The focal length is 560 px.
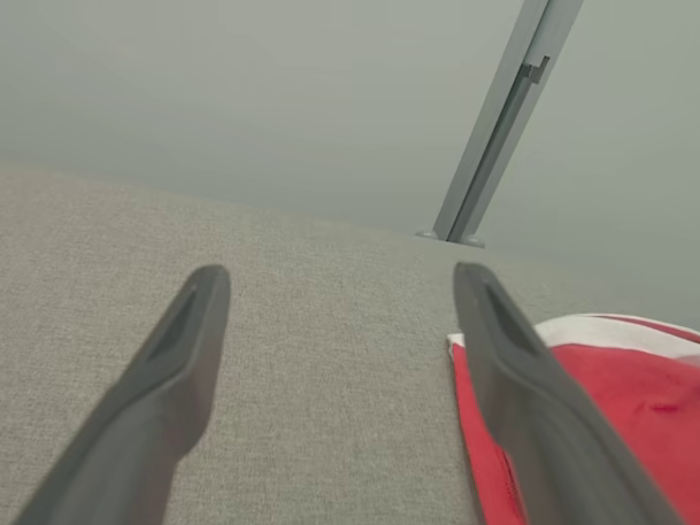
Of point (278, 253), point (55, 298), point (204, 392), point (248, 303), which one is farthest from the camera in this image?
point (278, 253)

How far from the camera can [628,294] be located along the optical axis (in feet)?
1.557

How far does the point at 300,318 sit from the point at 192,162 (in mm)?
429

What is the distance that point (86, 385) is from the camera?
0.757 feet

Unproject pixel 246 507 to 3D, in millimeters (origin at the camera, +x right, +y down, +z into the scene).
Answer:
(-37, 88, 206)

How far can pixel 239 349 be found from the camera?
0.271 m

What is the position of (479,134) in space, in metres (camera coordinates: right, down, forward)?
(0.167, -0.165, 0.718)

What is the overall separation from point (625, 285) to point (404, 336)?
27.8 centimetres

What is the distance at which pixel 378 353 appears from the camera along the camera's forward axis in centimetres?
29.8

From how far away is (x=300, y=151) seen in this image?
687mm

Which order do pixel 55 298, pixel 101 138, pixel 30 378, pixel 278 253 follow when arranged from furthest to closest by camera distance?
pixel 101 138 → pixel 278 253 → pixel 55 298 → pixel 30 378

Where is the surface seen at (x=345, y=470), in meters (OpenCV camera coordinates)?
(-0.002, 0.083, 0.229)

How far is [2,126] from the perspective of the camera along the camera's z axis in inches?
24.20

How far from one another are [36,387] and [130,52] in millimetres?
478

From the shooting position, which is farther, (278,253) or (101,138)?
(101,138)

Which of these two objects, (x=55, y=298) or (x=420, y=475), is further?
(x=55, y=298)

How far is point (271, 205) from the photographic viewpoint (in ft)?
2.359

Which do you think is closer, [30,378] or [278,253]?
[30,378]

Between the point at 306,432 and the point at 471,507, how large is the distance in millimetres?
74

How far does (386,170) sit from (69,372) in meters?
0.538

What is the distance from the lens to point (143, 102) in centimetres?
62.6

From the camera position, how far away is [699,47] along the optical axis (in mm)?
696

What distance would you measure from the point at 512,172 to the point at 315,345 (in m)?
0.556
